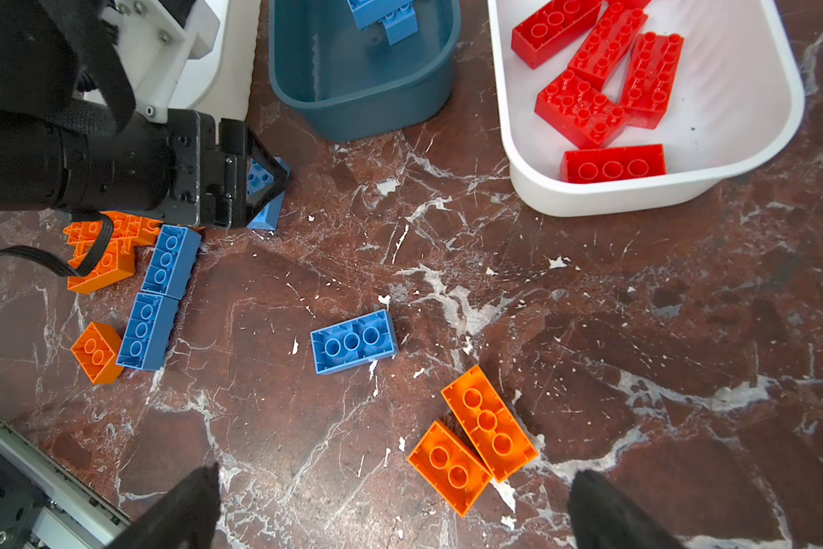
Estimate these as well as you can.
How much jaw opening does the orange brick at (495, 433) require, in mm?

32 mm

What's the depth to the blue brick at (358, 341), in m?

0.288 m

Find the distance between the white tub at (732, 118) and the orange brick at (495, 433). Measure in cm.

26.0 cm

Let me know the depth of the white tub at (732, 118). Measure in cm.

24.6 cm

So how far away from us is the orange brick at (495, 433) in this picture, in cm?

24.2 cm

